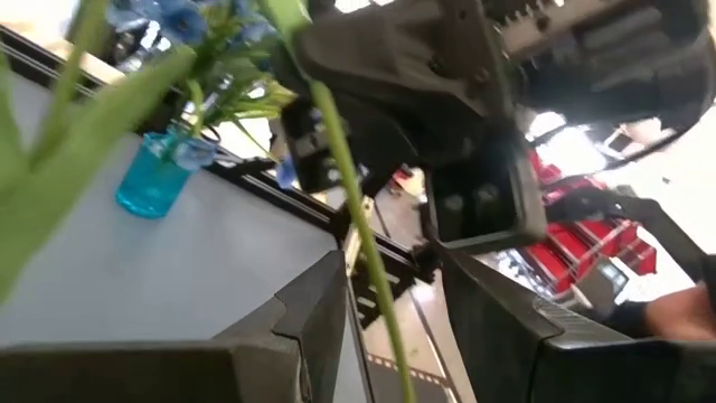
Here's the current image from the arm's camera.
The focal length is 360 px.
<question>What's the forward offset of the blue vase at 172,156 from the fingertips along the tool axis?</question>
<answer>30.0 centimetres</answer>
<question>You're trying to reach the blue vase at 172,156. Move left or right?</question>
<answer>left</answer>
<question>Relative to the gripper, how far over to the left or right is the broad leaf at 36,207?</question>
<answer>10.1 centimetres left</answer>
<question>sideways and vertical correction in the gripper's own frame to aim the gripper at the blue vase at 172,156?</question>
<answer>22.3 centimetres left / 3.1 centimetres down</answer>
